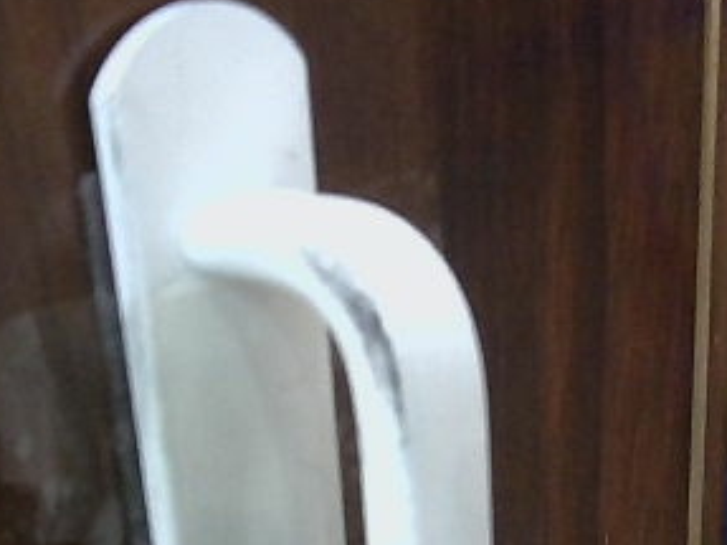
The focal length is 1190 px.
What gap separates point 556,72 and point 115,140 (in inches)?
4.01

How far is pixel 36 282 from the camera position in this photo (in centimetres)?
12.7

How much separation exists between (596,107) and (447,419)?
11.2 centimetres

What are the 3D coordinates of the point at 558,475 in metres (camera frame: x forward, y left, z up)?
(0.227, -0.038, -0.039)

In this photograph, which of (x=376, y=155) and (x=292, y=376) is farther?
(x=376, y=155)

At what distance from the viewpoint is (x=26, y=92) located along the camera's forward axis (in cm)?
12.4

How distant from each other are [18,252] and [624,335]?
0.466ft

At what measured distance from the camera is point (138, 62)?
0.423ft

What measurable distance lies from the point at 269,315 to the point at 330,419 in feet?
0.06

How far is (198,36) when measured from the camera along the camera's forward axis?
13.4 centimetres

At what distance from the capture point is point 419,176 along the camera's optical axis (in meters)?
0.18

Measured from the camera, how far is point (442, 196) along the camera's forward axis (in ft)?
0.61

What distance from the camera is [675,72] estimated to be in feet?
0.77

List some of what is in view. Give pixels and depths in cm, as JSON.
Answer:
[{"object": "drawer", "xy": [561, 158], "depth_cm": 21.3}]

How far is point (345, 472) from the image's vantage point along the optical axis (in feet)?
0.50

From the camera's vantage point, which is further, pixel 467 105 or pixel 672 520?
pixel 672 520

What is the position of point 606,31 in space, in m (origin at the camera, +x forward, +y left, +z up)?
(0.217, -0.043, 0.043)

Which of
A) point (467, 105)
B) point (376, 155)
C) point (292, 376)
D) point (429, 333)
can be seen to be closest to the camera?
point (429, 333)
